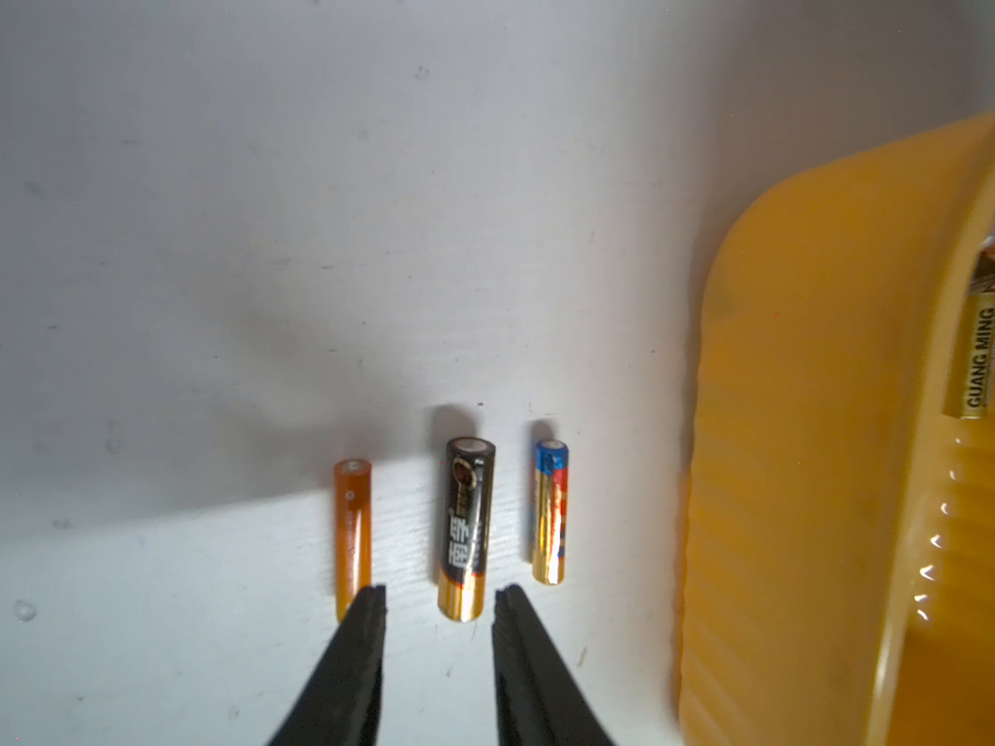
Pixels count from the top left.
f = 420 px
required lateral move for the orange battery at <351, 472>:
left
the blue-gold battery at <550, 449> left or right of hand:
right
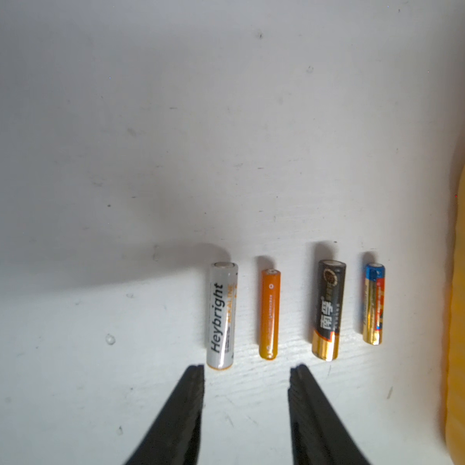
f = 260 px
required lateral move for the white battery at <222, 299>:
left
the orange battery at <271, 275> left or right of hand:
right
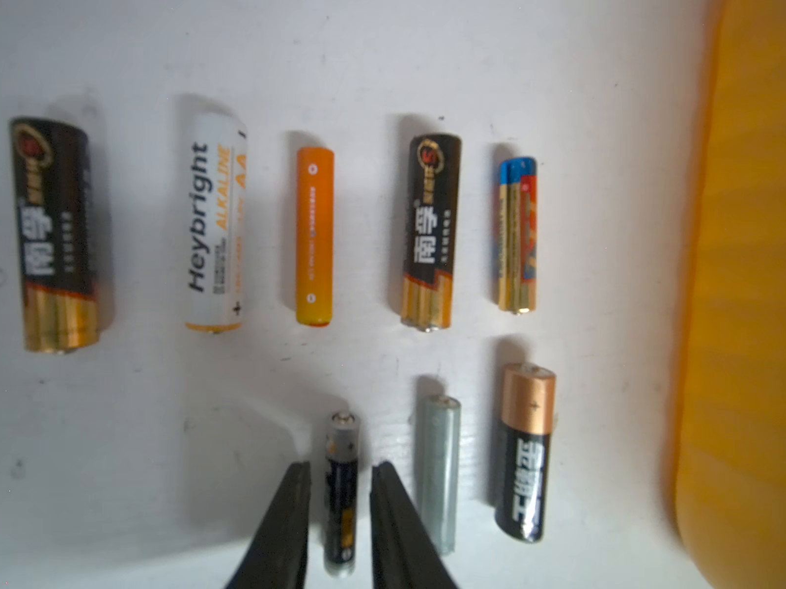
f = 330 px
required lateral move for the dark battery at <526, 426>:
right
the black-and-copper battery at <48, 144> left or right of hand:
left
